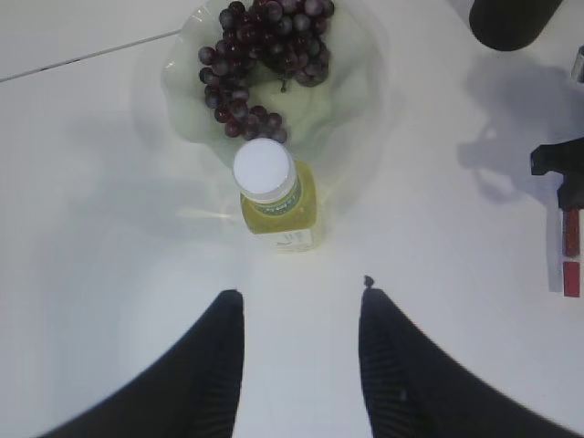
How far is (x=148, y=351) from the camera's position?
1.546ft

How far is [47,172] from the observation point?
535mm

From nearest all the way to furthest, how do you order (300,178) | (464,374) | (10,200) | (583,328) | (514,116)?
(464,374)
(300,178)
(583,328)
(514,116)
(10,200)

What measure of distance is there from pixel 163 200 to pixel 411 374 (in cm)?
46.3

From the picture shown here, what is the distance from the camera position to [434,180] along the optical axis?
47.8 cm

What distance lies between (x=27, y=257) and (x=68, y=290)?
66mm

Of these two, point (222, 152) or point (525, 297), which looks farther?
point (222, 152)

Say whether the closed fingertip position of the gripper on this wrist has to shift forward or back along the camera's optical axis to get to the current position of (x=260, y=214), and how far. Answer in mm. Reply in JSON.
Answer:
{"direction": "forward", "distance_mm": 223}

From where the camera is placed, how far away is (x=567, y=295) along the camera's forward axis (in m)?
0.435

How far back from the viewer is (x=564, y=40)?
499 mm

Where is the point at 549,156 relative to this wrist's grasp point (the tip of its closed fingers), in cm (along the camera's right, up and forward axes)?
(19.9, 6.9, 23.5)

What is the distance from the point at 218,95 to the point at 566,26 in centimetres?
39.3

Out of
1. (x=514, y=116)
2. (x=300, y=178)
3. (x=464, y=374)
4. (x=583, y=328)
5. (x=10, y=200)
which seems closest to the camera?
(x=464, y=374)

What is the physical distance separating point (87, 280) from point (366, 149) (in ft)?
1.116

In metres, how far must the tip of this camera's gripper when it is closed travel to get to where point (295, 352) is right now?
0.353

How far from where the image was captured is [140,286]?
48.9 cm

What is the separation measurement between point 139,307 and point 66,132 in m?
0.233

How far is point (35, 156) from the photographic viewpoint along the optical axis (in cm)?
54.2

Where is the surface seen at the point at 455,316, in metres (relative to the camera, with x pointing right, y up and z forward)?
(0.160, -0.110, 0.443)

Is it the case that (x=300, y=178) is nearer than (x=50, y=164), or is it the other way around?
(x=300, y=178)

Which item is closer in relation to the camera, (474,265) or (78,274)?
(474,265)

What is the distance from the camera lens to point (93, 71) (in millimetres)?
560

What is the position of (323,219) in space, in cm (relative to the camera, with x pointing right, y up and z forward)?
(3.3, -1.6, 48.1)

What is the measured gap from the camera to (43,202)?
20.74 inches

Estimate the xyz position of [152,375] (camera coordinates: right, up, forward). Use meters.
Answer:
(-0.024, -0.030, 0.079)

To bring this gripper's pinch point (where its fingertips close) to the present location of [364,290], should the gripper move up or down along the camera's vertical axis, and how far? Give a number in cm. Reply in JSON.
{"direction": "down", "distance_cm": 5.7}

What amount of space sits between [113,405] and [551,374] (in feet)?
1.514
